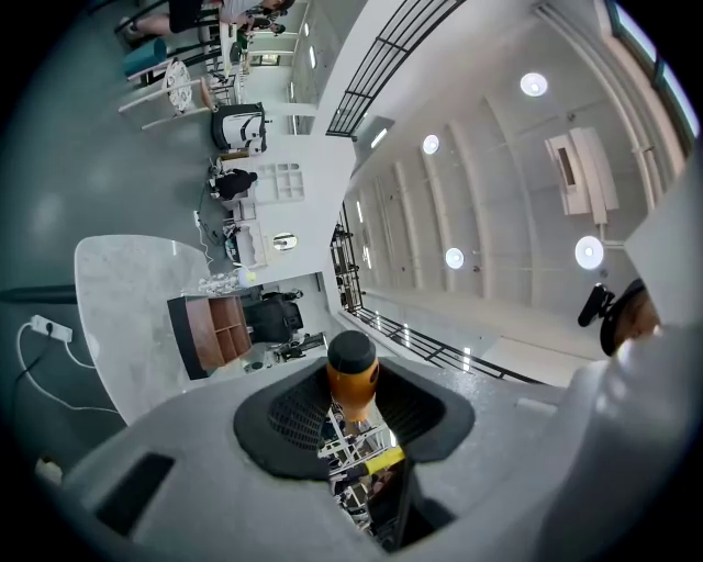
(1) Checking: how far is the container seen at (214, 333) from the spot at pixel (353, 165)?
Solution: About 5.55 m, straight-line.
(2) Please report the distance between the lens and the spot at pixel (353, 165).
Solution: Roughly 4.58 m from the viewpoint.
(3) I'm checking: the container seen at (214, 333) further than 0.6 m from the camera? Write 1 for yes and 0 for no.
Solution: 0
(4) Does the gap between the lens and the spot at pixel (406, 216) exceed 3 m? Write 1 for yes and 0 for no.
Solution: 1
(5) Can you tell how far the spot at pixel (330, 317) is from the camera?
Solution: 6.43 m.
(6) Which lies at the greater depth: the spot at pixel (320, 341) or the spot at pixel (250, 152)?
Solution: Farther: the spot at pixel (320, 341)
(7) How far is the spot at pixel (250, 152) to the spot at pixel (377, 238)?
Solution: About 6.44 m apart.
